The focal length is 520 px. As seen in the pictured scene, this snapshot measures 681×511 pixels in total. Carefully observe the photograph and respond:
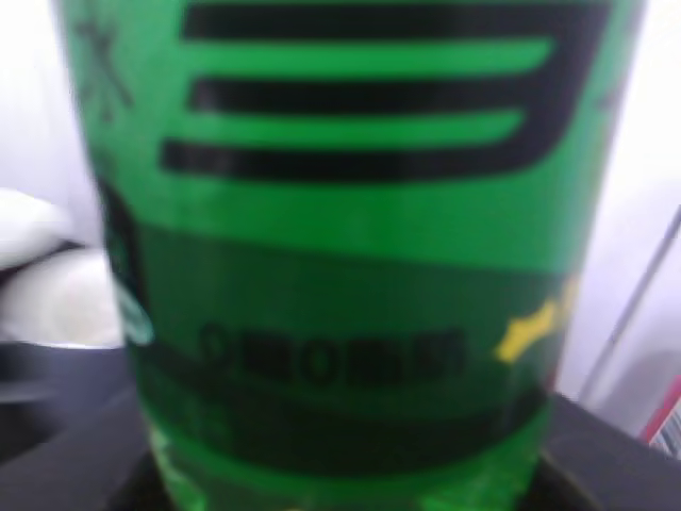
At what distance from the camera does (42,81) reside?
364 millimetres

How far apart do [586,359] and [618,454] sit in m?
0.276

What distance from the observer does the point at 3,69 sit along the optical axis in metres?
0.373

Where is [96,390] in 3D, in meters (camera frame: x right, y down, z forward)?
(-0.129, 0.081, 0.275)

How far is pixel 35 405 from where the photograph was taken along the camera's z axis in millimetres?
300

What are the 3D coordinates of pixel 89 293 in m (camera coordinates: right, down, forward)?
(-0.135, 0.030, 0.280)

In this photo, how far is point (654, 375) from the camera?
12.25 inches

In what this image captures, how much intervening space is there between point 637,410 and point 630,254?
4.64 inches

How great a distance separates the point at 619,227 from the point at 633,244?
0.014 meters

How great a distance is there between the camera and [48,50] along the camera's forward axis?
0.345 metres

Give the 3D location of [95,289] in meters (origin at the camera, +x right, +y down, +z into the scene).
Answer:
(-0.133, 0.029, 0.283)

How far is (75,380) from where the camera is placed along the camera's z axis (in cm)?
27.8

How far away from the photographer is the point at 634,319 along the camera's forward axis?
0.964 ft

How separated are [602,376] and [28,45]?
1.387 ft

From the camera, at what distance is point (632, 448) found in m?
0.066

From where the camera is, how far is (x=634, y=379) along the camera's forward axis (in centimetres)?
31.3
